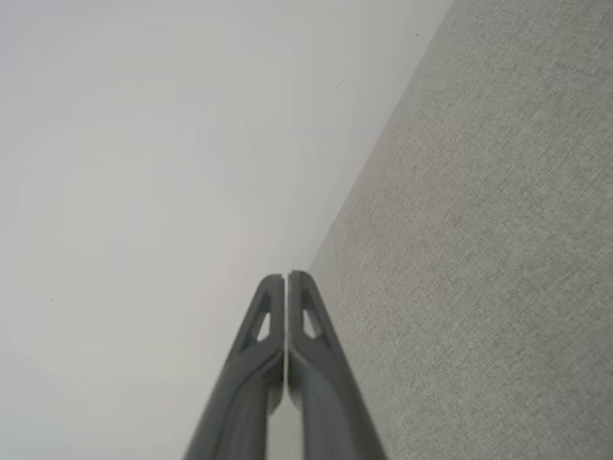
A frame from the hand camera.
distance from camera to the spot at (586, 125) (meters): 0.183
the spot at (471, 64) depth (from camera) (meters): 0.283
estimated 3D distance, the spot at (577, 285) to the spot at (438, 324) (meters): 0.078
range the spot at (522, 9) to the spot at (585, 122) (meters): 0.109
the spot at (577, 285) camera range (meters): 0.168
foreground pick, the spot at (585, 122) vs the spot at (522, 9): spot at (585, 122)
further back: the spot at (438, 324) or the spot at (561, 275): spot at (438, 324)
